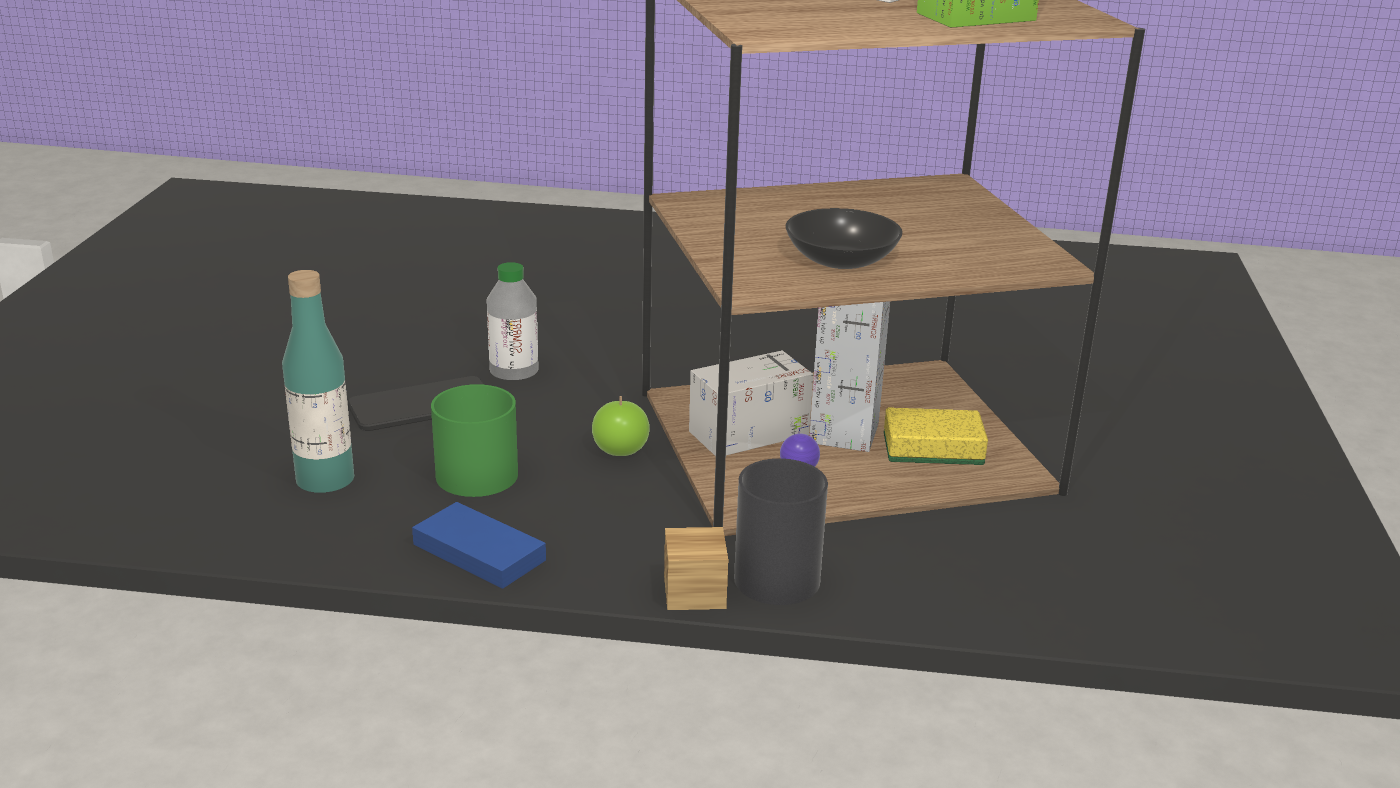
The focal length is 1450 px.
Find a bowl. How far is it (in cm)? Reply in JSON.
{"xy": [843, 235], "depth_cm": 148.4}
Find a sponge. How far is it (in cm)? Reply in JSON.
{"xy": [935, 436], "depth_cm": 156.9}
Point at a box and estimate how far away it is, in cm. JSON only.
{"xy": [849, 374], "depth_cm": 156.4}
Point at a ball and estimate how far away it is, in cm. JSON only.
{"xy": [800, 449], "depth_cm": 153.0}
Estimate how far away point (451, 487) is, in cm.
151.1
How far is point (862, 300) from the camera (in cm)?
137.4
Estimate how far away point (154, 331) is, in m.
1.840
